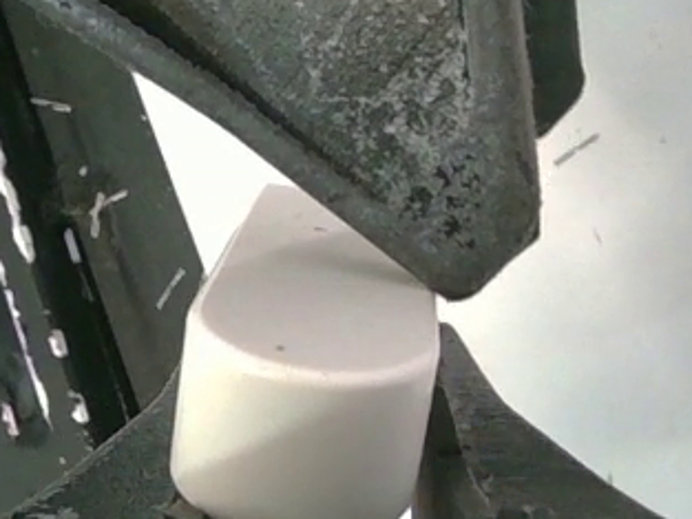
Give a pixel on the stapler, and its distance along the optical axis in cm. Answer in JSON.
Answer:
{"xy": [299, 376], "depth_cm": 8.5}

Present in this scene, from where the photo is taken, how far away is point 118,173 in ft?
0.866

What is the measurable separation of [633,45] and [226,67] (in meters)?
0.167

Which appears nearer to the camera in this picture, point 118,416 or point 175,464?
point 175,464

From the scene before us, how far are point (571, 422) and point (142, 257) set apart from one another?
12.0 centimetres

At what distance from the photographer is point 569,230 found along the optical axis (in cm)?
22.4

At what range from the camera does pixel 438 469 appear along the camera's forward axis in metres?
0.095

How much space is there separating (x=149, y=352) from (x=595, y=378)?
0.376 feet

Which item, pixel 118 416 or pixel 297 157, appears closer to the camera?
pixel 297 157

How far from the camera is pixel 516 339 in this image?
222 mm

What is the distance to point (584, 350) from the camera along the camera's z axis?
218 millimetres

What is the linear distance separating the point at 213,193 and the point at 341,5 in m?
0.164

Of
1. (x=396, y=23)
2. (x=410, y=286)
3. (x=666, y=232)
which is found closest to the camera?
(x=396, y=23)

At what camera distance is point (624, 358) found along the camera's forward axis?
216 millimetres

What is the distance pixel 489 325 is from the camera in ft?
0.732

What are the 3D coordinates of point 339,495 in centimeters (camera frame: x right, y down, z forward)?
(-0.1, 2.2, 9.0)

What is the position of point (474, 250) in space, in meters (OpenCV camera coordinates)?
(0.012, -0.001, 0.088)

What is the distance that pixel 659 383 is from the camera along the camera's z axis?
0.214 metres
